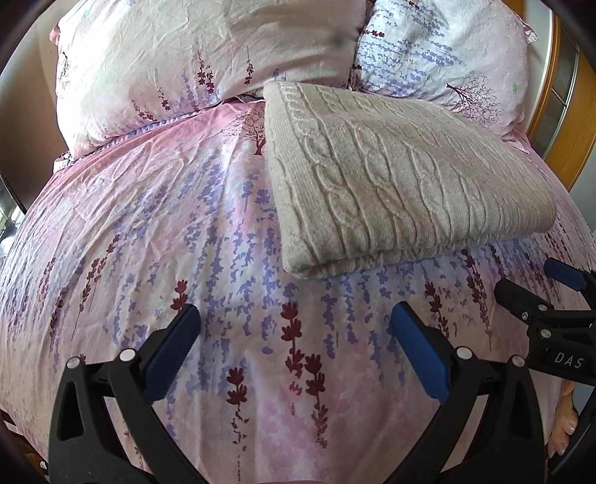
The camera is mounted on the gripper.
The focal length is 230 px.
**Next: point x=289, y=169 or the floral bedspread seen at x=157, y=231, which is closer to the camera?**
Point x=289, y=169 is closest.

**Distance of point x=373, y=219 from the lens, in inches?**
4.2 in from the camera.

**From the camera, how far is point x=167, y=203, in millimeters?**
The camera is 165 mm from point x=167, y=203.

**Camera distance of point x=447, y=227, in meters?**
Estimated at 0.110 m.

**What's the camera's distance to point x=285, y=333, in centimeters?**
Approximately 10.4 cm.

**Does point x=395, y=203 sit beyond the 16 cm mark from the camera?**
Nope

